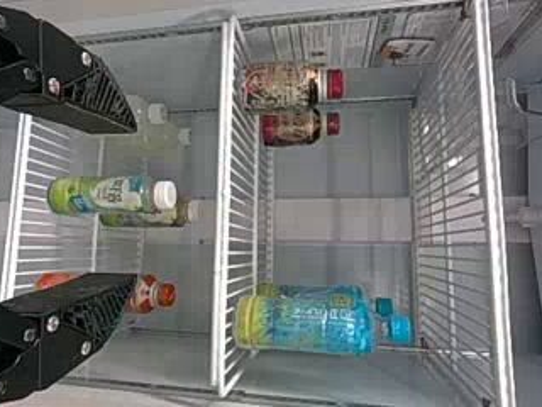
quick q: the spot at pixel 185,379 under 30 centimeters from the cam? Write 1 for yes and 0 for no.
0
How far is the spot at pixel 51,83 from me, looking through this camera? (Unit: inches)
Around 4.6 inches
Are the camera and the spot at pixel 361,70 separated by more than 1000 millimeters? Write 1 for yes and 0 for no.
0
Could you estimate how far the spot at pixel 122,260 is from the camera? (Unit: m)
Around 0.738 meters
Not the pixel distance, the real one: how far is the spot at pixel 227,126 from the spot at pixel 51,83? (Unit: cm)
Around 31.3 centimeters
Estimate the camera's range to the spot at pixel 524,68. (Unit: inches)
Around 23.5 inches
